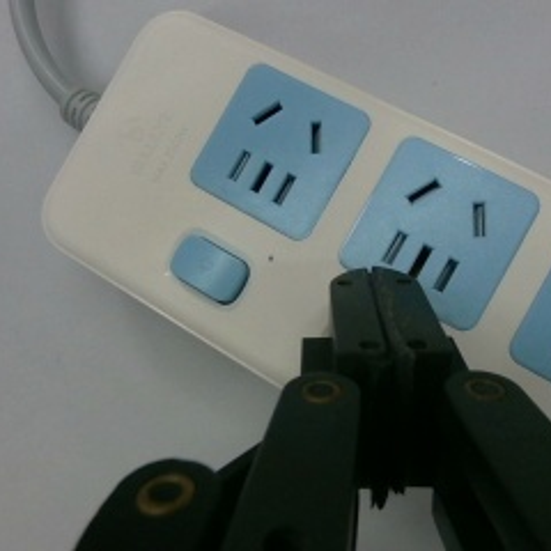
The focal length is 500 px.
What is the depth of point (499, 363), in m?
0.10
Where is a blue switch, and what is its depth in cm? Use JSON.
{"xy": [207, 267], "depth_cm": 11.6}
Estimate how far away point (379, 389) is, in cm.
7.5
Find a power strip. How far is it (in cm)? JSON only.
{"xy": [251, 180], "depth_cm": 11.8}
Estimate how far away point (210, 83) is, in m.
0.12
